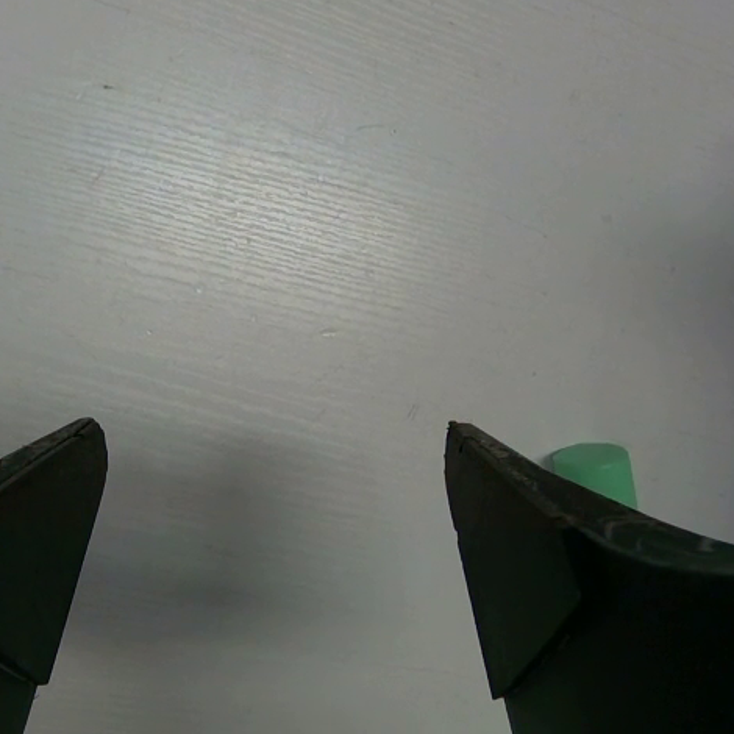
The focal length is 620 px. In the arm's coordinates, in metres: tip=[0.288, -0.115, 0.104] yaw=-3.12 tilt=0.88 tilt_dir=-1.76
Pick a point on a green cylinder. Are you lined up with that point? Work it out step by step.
Green cylinder: at (598, 469)
Spot straight below the gripper: (225, 402)
Error right in the picture ~ 0.147 m
Error up in the picture ~ -0.028 m
Picture right, in the arm's axes = (cos(yaw), sin(yaw)) = (cos(-3.12), sin(-3.12)) = (-1.000, -0.022)
Picture up, in the arm's axes = (-sin(yaw), cos(yaw)) = (0.022, -1.000)
Move = error right * picture right + error up * picture up = 0.147 * (-1.000, -0.022) + (-0.028) * (0.022, -1.000) = (-0.148, 0.025) m
Goal = tip + move = (0.288, -0.115) + (-0.148, 0.025) = (0.140, -0.090) m
Distance to move = sqrt((-0.148)**2 + 0.025**2) = 0.150 m
Lined up (within 0.02 m)? 0.150 >= 0.02, so no
